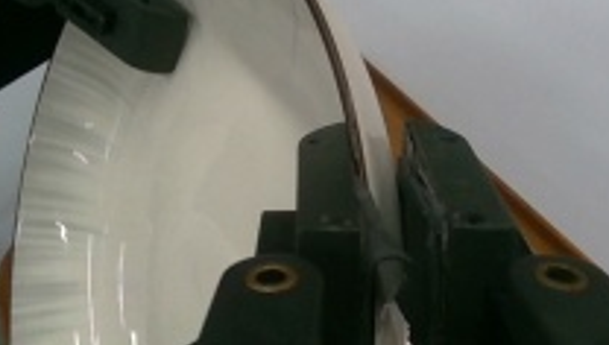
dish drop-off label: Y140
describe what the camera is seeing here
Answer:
A close-up of dark gripper jaws at the rim of a glossy white dish with a fluted edge and a dark rim line, with something orange-brown behind it and a pale plain background.
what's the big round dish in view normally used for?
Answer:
serving or holding food
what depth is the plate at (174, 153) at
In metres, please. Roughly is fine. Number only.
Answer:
0.20
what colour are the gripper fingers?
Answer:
The gripper fingers are a very dark, nearly black green-grey.
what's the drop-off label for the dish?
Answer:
Y140
